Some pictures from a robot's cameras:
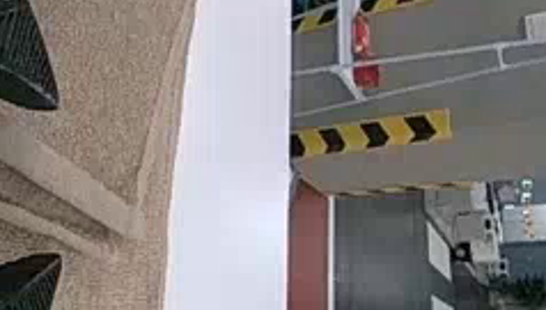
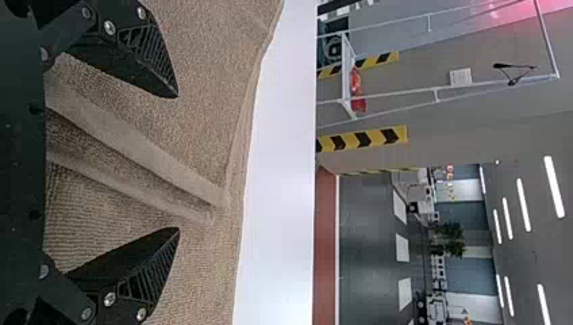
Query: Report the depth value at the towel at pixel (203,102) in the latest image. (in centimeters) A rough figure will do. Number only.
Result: 24
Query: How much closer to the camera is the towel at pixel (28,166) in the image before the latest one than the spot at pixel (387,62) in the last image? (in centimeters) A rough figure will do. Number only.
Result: 199
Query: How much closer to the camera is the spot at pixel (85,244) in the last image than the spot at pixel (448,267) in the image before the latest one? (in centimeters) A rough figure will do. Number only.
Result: 722
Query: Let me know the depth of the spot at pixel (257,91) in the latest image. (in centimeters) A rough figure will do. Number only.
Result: 34
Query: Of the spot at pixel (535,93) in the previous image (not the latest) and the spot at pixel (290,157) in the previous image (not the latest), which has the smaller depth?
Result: spot at pixel (535,93) in the previous image (not the latest)
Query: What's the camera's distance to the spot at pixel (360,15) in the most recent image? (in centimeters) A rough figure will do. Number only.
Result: 242
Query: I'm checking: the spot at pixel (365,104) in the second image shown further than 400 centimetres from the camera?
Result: No.
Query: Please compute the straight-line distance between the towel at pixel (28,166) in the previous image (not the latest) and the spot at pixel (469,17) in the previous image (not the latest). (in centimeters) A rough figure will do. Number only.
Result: 220
